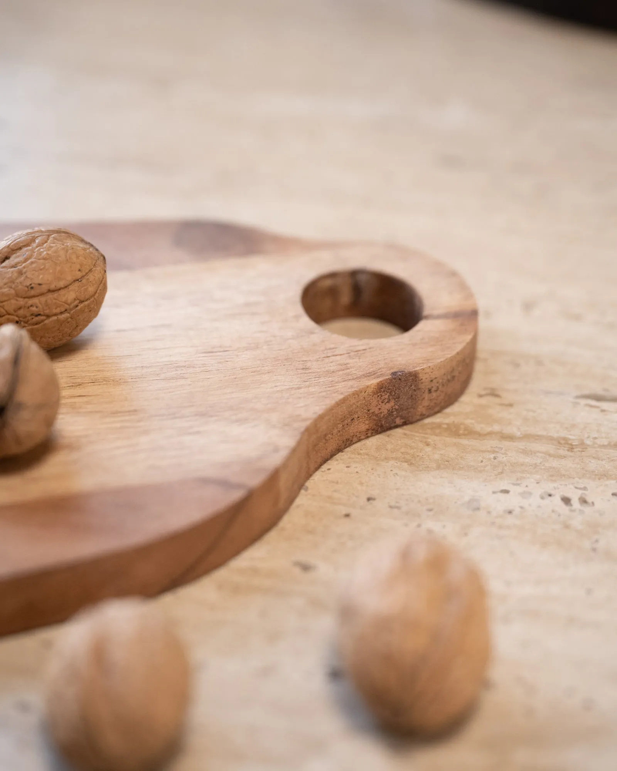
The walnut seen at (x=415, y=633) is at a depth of 24.1 centimetres.
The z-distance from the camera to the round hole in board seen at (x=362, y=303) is 37.1 centimetres.
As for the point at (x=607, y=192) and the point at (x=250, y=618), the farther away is the point at (x=607, y=192).
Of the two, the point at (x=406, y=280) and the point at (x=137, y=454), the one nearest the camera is the point at (x=137, y=454).
